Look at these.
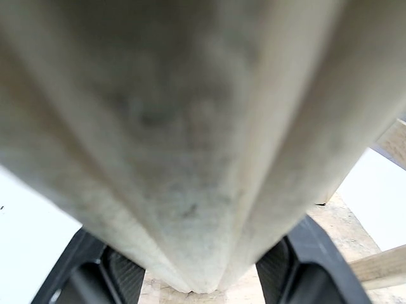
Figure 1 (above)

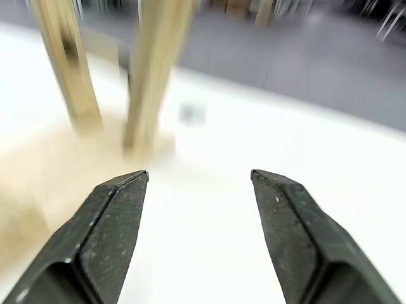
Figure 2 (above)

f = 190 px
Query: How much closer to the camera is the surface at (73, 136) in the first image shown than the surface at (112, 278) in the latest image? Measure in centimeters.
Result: 2.6 cm
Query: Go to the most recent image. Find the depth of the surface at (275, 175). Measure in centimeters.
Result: 8.6 cm
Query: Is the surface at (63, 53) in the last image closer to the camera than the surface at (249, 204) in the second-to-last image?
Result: no
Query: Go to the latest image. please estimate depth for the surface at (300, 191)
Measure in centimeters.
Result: 6.8 cm
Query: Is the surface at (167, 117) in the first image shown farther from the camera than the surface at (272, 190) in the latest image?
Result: no
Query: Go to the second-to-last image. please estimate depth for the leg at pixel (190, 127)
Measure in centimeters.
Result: 3.5 cm
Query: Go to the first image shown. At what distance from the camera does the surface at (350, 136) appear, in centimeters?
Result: 3.8 cm
